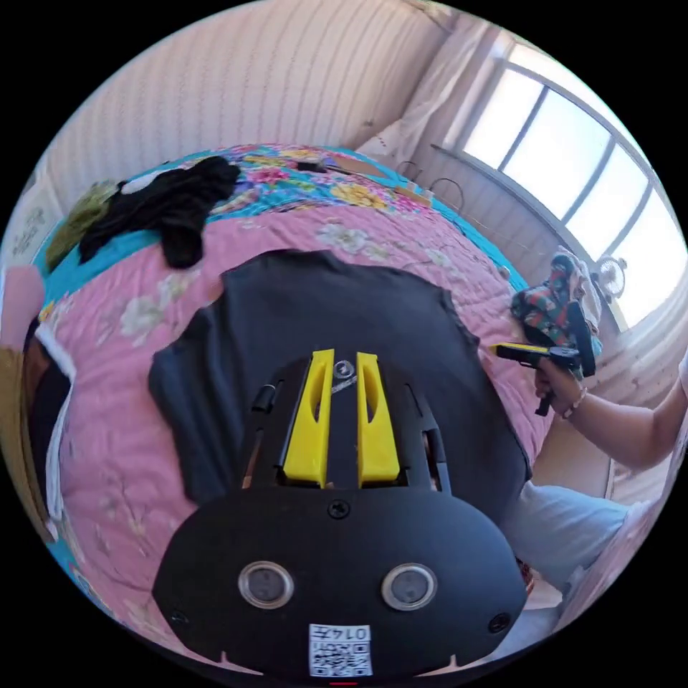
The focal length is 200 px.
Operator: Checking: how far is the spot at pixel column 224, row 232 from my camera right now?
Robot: About 374 mm
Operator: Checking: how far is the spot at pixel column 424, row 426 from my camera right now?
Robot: About 76 mm
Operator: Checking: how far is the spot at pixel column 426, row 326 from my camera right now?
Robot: About 393 mm
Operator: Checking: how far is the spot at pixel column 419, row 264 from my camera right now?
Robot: About 495 mm
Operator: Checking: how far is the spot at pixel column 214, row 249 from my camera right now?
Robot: About 341 mm
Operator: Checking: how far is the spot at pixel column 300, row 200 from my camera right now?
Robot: About 534 mm
